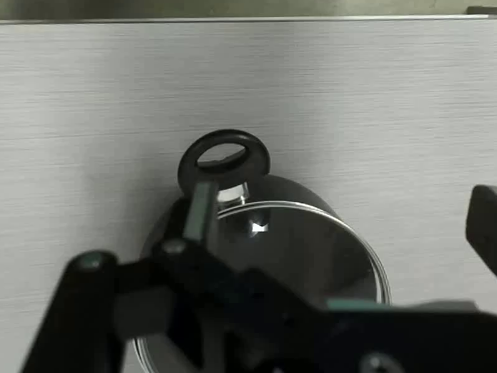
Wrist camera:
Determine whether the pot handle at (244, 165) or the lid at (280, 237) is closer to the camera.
The pot handle.
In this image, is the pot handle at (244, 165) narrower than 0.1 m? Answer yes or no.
Yes.
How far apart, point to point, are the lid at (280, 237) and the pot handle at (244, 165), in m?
0.151 m.
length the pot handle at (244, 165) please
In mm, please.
81 mm.
